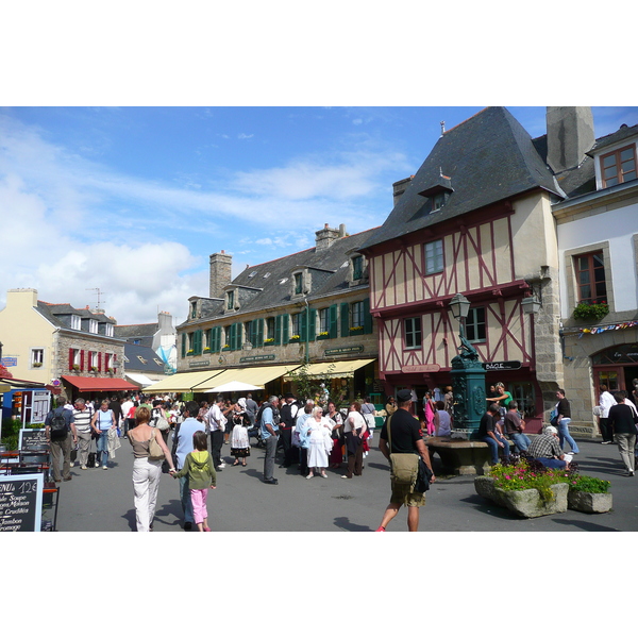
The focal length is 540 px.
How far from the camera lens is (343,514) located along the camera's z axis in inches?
265

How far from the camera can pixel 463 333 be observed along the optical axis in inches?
389

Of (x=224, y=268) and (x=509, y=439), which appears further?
(x=224, y=268)

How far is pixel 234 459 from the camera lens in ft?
39.5

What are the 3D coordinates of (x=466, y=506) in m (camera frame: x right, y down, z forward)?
(1.89, 2.40, 6.89)

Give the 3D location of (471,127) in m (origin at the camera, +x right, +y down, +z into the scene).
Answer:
(5.49, -6.91, 19.34)

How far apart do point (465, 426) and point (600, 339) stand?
6.24 m

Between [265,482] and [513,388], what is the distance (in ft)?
29.6

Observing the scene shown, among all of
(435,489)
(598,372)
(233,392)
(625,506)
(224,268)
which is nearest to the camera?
(625,506)

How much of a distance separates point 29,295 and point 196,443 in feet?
94.2

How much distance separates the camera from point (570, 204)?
46.8ft

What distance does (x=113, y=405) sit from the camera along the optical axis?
21.5m

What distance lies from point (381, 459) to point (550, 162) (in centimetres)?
1103

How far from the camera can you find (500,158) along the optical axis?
16.9 meters

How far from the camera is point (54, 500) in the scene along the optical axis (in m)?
7.76

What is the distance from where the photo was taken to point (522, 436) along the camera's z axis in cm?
916

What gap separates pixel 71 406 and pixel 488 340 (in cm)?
1106

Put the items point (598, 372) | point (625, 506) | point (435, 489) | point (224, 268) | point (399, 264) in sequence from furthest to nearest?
point (224, 268), point (399, 264), point (598, 372), point (435, 489), point (625, 506)

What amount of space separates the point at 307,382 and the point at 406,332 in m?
4.34

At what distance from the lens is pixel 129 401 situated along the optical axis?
16.2 meters

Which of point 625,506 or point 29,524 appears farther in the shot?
point 625,506

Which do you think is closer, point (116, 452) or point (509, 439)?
point (509, 439)

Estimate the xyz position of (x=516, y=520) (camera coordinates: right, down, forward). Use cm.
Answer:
(226, 231, 616)
